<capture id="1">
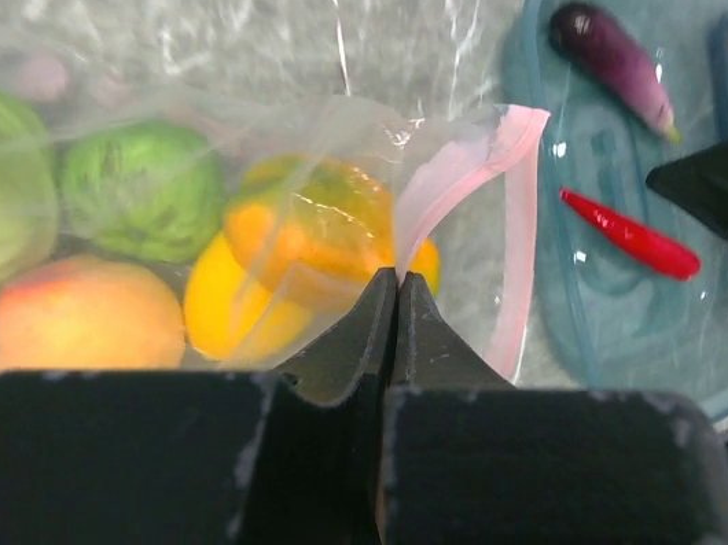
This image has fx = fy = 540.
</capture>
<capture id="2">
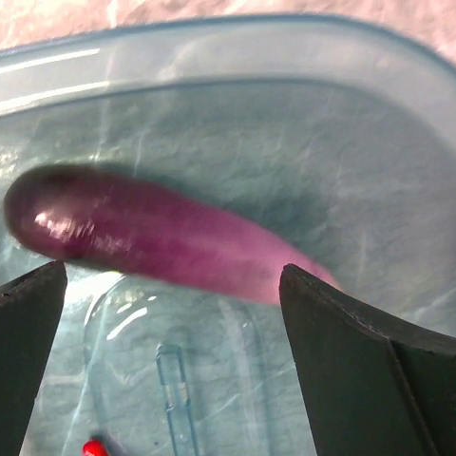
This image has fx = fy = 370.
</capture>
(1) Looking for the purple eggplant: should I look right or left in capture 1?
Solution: right
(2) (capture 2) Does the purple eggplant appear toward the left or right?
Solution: left
